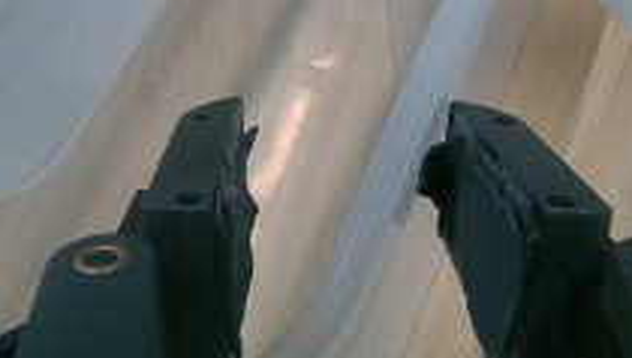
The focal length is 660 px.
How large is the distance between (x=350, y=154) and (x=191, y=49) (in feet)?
0.25

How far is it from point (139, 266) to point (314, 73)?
15.8 cm

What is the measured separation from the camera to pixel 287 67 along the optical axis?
227 millimetres

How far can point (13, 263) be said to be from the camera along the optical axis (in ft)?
0.69

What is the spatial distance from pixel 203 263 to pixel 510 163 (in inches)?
1.66

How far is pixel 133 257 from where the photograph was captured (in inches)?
3.01

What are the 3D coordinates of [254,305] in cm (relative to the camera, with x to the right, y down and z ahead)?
(-1.8, 3.6, 18.9)

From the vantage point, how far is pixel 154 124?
0.740ft

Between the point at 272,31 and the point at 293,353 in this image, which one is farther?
the point at 272,31

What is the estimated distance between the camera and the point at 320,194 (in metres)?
0.20

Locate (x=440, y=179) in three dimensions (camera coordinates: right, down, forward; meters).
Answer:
(0.020, 0.000, 0.106)

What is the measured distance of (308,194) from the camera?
0.20 metres

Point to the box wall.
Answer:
(410,31)

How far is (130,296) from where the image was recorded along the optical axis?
2.75 inches

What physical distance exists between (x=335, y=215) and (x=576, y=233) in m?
0.12

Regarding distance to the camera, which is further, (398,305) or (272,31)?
(272,31)

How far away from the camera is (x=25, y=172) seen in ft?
0.73
